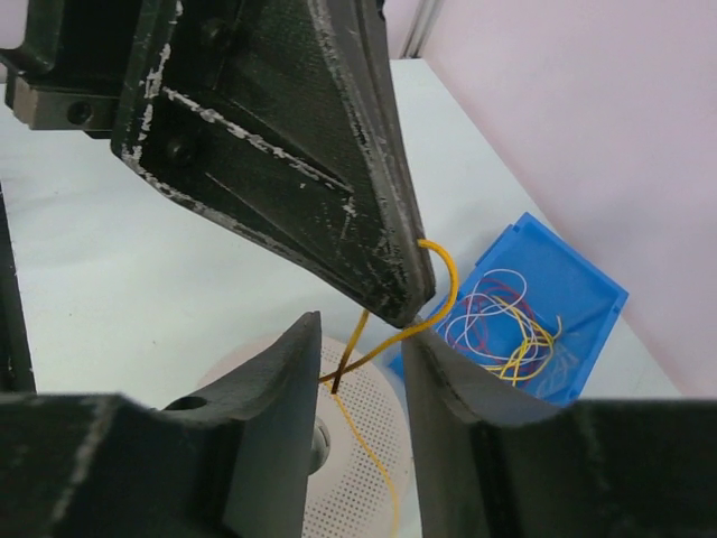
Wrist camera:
closer to viewer the white disc @ (350,476) vs pixel (1,185): the white disc @ (350,476)
Distance (pixel (1,185), the white disc @ (350,476)): 49 centimetres
depth at pixel (269,381): 9 centimetres
pixel (611,367) ↔ pixel (269,381) distance: 62 centimetres
distance between pixel (556,353) and pixel (233,390): 52 centimetres
depth reading for pixel (645,315): 62 centimetres
depth order pixel (403,472) vs pixel (556,353) - farther: pixel (556,353)
